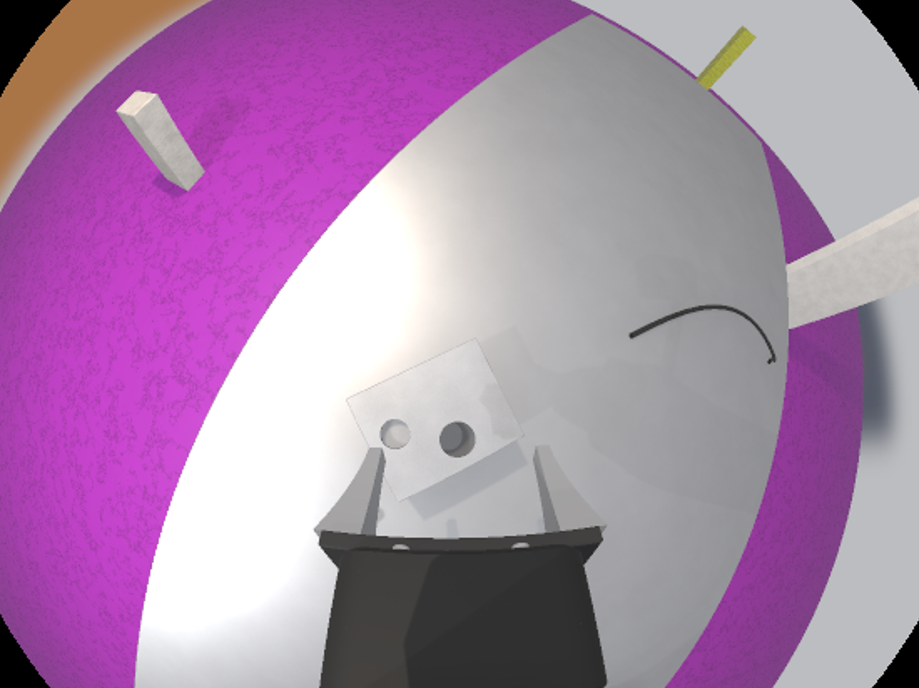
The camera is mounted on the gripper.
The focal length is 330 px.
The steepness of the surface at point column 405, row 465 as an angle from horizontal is 0 degrees.
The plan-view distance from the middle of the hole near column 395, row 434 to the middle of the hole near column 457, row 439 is 3.9cm.
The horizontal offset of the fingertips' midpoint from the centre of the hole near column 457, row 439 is 1.1cm.
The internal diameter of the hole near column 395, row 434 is 1.9cm.
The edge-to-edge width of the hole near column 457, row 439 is 2.3cm.
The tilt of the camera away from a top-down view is 16 degrees.
